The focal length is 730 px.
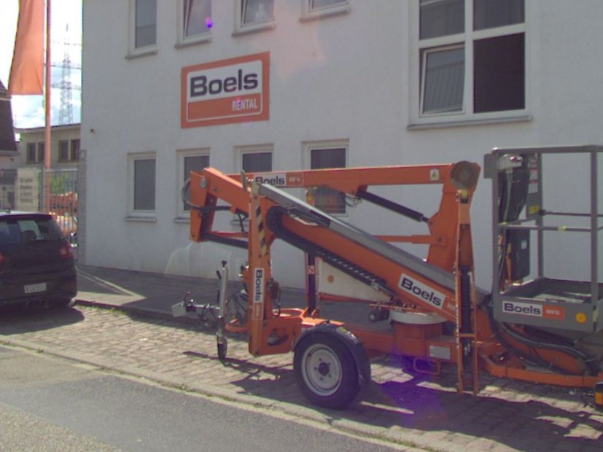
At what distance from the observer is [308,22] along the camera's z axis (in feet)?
33.1

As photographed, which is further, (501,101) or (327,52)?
(327,52)

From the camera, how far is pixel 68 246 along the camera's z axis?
32.7 feet

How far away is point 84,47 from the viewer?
44.6 ft

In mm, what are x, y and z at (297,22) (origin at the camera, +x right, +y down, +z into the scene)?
(-69, -2815, 10233)

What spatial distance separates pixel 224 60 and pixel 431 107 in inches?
147

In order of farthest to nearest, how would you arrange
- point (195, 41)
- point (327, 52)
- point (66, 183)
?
point (66, 183)
point (195, 41)
point (327, 52)

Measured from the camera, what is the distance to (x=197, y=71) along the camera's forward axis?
11512 millimetres

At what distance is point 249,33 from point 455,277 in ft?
21.4

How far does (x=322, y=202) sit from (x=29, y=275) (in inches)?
194

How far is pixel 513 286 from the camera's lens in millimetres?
5817

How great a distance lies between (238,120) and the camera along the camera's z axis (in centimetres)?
1101

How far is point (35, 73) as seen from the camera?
16039 millimetres

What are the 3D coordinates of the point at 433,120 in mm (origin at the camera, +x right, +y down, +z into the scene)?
(1598, -1255, 8886)

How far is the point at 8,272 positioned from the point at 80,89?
17.6 ft

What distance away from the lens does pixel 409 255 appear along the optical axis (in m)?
5.85

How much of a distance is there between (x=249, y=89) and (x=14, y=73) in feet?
26.5

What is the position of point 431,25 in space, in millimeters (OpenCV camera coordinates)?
(1587, -2399, 8915)

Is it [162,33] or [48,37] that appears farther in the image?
[48,37]

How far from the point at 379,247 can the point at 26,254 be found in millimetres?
5582

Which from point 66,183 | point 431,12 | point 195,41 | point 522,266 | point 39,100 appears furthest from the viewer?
point 39,100

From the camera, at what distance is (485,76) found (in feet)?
37.8

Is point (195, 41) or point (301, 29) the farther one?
point (195, 41)
